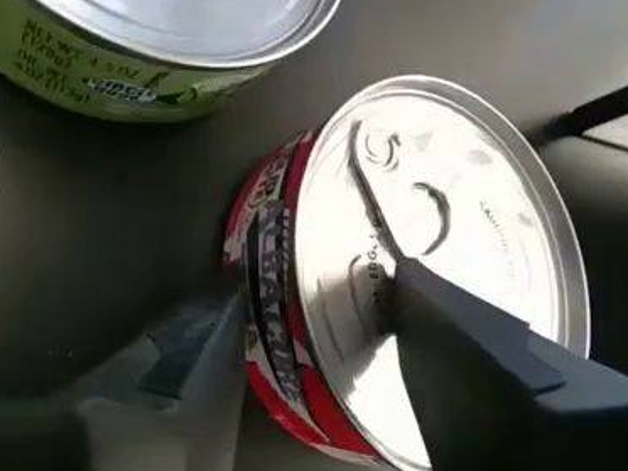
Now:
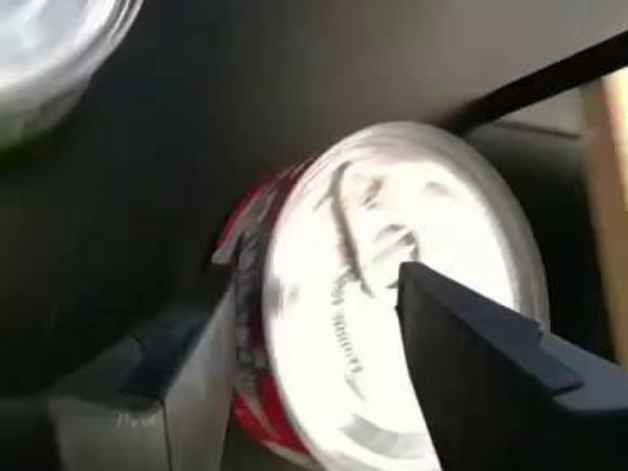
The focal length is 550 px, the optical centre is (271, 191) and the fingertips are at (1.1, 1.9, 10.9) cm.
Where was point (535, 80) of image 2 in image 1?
[618, 97]
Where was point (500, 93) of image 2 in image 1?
[585, 109]
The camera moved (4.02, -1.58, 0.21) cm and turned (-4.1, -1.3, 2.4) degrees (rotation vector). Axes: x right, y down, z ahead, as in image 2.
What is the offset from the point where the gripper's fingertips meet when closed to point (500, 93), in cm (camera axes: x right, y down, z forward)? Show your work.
Same point in image 1: (585, 109)
Lens distortion: small
Corrected for the turn = (585, 109) rotated by (4.1, 1.3, -2.4) degrees = (602, 53)
Shift in x = 602 - 500 = 102 px
Pixels from centre = 602 - 271 = 331 px
Depth = (focal length · move right - pixels from centre · move ahead) / shift = (550 · 4.02 - 331 · 0.21) / 102 = (2211 - 69.51) / 102 = 2141.49 / 102 = 21.0 cm
Right of the camera = (x - centre x) · depth / focal length = (500 - 271) · 21.0 / 550 = 8.7 cm
Down from the camera = (y - centre y) · depth / focal length = (93 - 191) · 21.0 / 550 = -3.7 cm
From the fingertips = (right, down, depth) - fingertips = (8.7, -3.7, 21.0) - (1.1, 1.9, 10.9) = (7.6, -5.6, 10.1) cm
Between the fingers? no
